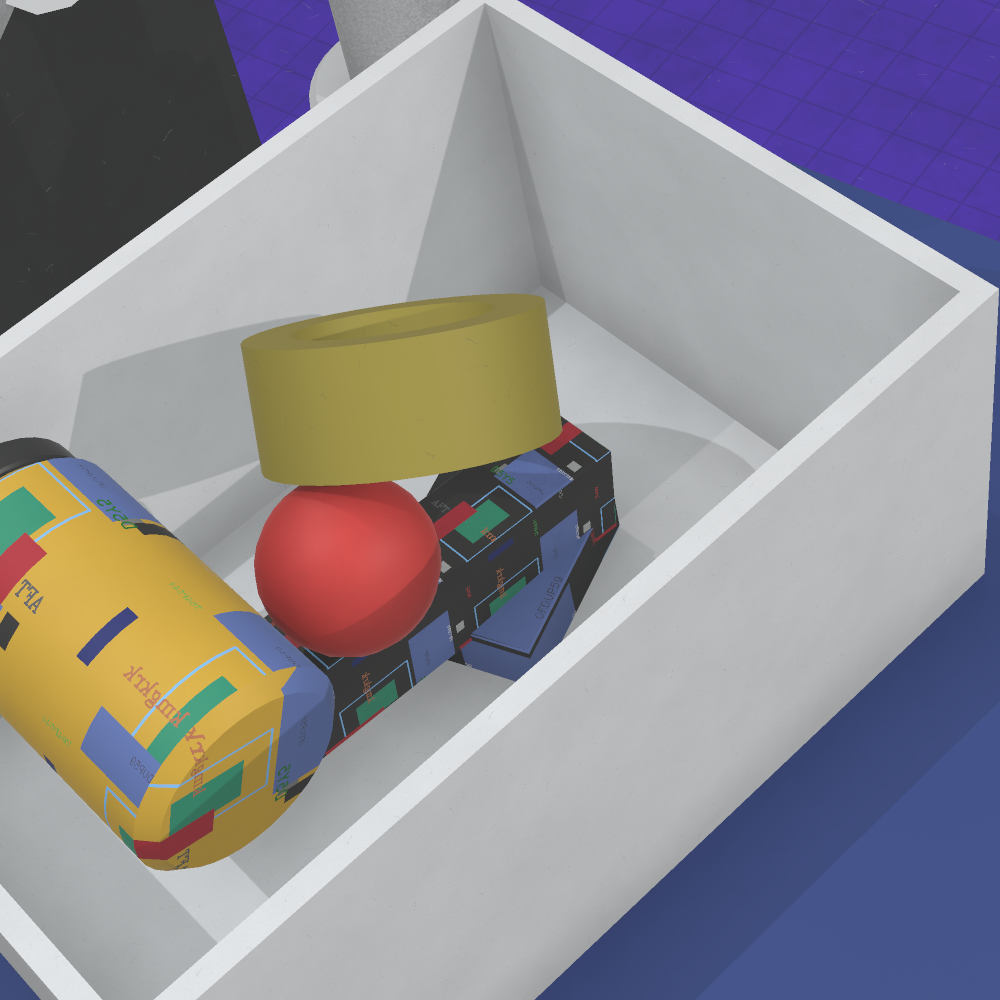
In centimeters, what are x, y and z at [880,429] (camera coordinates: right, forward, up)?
(12.8, 71.6, 2.4)

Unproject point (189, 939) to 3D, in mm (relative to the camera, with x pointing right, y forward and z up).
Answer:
(-118, 808, -167)

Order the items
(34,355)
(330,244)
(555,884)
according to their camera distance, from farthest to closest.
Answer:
(330,244), (34,355), (555,884)

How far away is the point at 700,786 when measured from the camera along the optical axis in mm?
774

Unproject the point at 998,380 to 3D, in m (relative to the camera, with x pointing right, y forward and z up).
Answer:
(0.213, 0.912, 0.051)

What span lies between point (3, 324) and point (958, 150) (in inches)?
40.79

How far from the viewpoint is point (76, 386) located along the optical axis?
80.7 centimetres

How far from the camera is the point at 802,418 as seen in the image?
86.9 centimetres

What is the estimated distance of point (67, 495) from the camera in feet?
2.387

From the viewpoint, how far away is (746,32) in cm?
207.9

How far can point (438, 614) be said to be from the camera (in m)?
0.814

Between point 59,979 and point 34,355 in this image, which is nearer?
point 59,979

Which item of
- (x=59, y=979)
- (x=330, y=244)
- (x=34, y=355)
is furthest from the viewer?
(x=330, y=244)

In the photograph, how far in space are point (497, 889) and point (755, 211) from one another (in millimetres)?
269

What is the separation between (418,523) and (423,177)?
0.191 m

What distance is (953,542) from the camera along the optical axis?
0.815 meters

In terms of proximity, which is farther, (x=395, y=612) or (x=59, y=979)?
(x=395, y=612)

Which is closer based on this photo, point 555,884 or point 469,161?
point 555,884

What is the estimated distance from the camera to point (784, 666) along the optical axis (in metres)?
0.768

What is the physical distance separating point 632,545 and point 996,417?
16.4 cm

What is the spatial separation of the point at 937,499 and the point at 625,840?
0.170m

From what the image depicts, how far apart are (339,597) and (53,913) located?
0.193m

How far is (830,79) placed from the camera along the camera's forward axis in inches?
79.63
